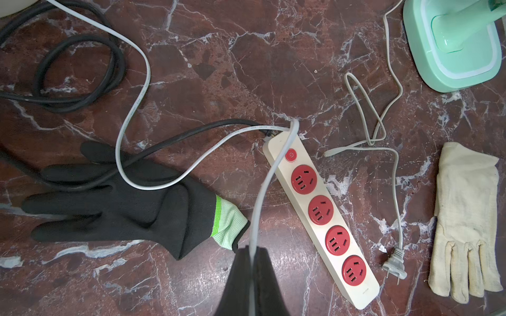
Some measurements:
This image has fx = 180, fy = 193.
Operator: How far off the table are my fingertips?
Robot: To bring its tips level with the table, the hand must descend 0.153 m.
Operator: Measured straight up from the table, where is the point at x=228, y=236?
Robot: Measured up from the table, the point at x=228, y=236 is at 0.018 m.
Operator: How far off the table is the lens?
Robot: The camera is 0.251 m above the table.
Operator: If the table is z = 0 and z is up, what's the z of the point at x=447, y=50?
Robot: Measured up from the table, the point at x=447, y=50 is at 0.024 m.
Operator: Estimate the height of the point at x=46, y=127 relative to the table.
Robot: Measured up from the table, the point at x=46, y=127 is at 0.000 m.
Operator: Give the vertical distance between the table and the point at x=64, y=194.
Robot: Measured up from the table, the point at x=64, y=194 is at 0.018 m.
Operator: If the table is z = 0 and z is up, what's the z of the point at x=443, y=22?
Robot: Measured up from the table, the point at x=443, y=22 is at 0.029 m.
